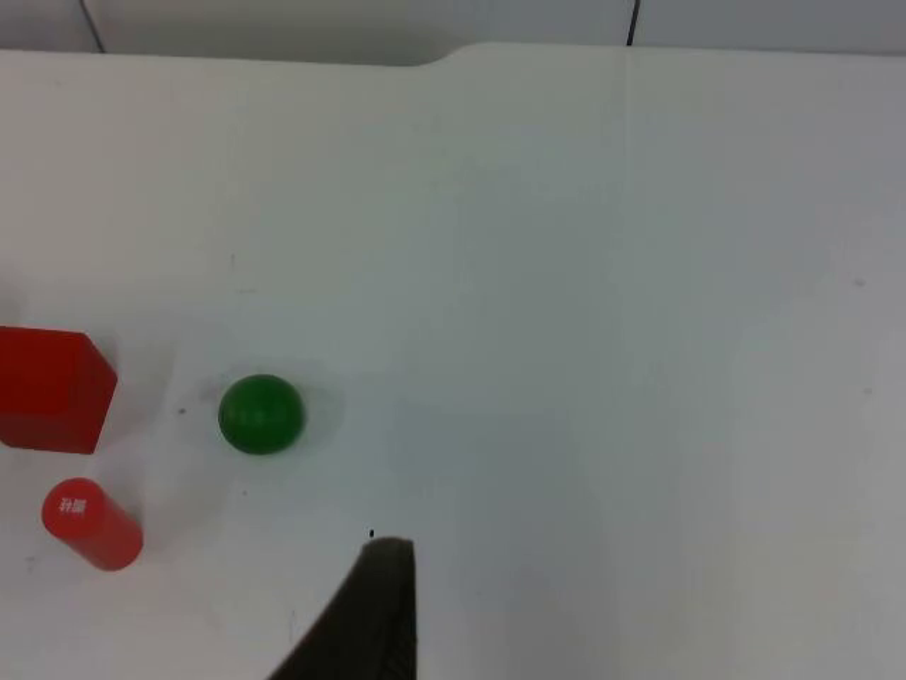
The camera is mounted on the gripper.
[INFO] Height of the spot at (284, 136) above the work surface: 0.0 cm.
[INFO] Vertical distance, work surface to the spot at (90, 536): 5.3 cm.
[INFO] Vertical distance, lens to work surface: 43.6 cm.
